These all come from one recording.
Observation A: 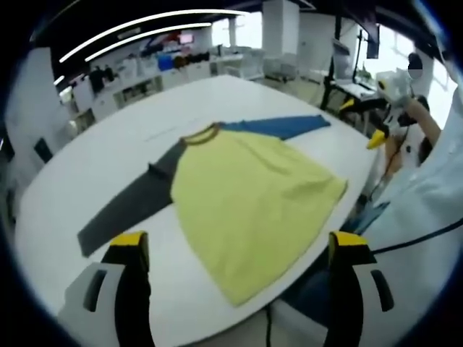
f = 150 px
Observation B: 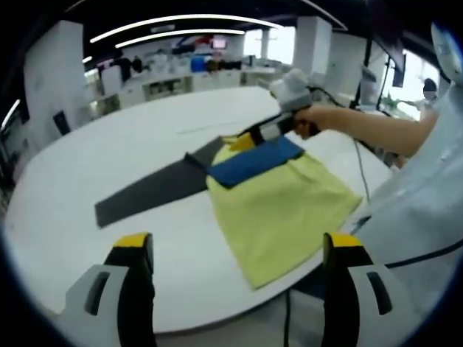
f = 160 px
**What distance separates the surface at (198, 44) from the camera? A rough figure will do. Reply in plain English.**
I'd say 3.89 m.

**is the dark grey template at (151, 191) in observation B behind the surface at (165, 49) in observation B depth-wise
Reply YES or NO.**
NO

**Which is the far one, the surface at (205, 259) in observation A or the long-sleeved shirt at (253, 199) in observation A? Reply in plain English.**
I think the long-sleeved shirt at (253, 199) in observation A.

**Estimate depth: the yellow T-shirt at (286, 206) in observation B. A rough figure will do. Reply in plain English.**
The camera is 0.32 m from the yellow T-shirt at (286, 206) in observation B.

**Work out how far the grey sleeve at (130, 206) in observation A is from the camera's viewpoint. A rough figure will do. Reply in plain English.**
Somewhere near 0.29 m.

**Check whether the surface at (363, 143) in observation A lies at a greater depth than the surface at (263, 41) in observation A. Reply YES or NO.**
NO

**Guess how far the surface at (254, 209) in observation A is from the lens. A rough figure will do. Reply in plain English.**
I'd estimate 0.29 m.

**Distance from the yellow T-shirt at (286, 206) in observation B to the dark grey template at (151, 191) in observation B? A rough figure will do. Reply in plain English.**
Straight line: 0.32 m.

